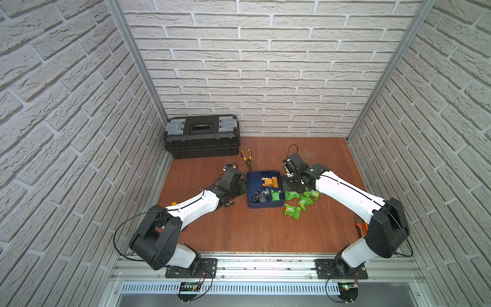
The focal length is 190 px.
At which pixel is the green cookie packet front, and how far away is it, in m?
(303, 201), 0.927 m
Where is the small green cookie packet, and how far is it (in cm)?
(276, 195), 94.2 cm
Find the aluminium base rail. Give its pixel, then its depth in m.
(239, 281), 0.733 m
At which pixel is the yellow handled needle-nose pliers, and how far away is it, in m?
(248, 161), 1.103 m
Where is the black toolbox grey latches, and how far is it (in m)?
(206, 135), 0.999 m
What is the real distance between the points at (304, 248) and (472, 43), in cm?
90.2
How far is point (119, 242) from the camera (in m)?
0.775
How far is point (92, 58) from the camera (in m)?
0.624
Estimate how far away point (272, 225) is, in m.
0.872
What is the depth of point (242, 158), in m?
1.112
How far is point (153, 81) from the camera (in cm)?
96.3
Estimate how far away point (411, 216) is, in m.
0.782
